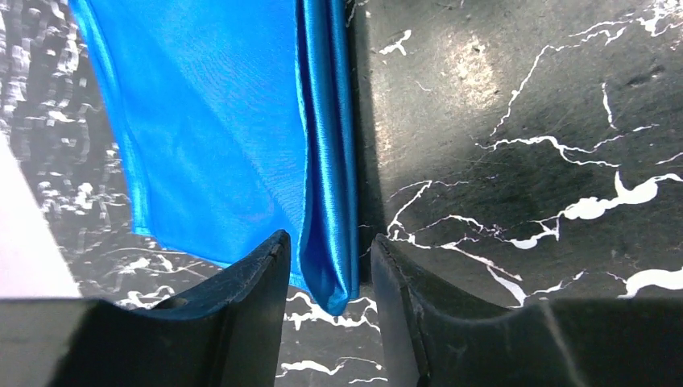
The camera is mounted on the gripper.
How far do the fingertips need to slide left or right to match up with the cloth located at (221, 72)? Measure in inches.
left 2.6
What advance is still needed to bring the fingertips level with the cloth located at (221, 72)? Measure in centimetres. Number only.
11.1
